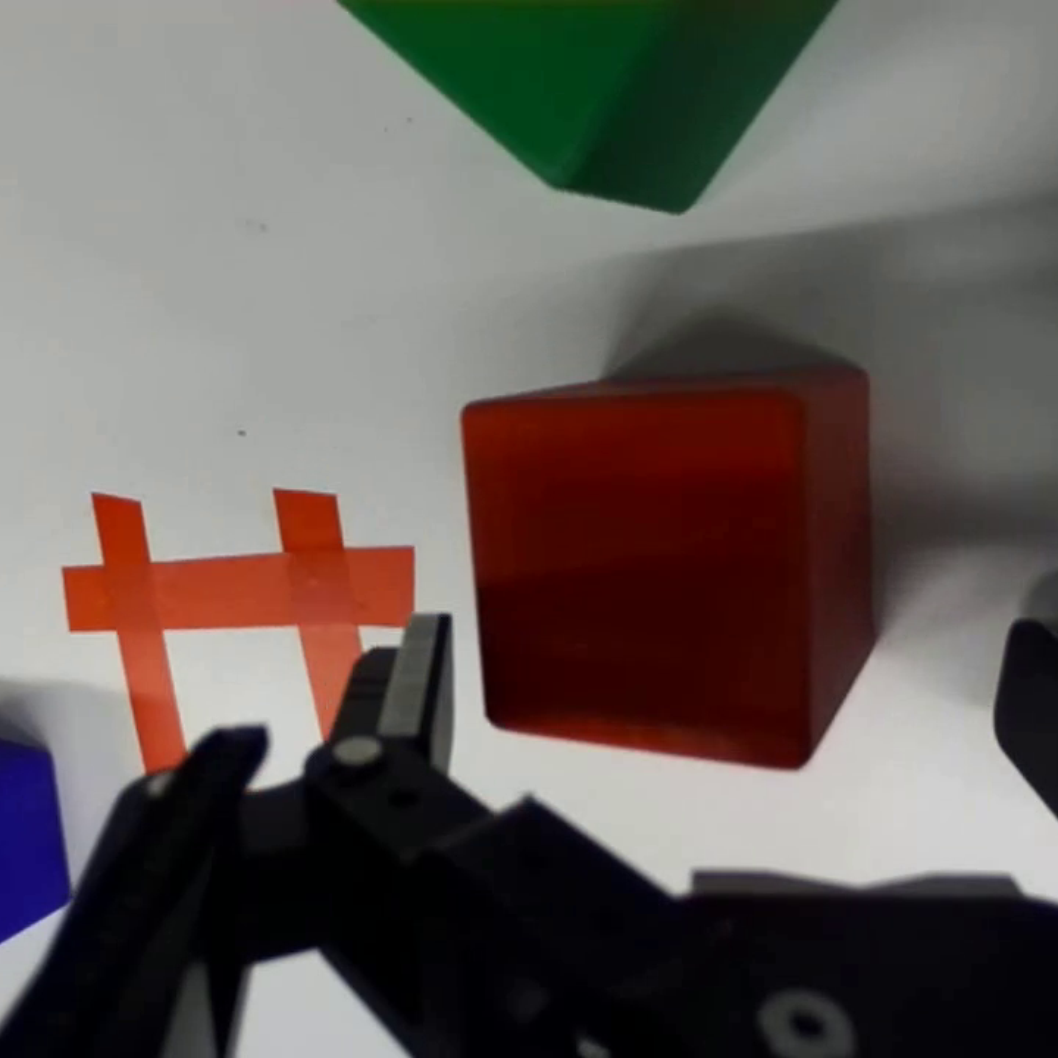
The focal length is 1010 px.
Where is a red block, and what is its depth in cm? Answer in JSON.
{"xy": [667, 494], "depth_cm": 13.1}
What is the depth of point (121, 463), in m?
0.256
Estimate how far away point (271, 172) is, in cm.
21.5
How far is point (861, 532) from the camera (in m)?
0.159
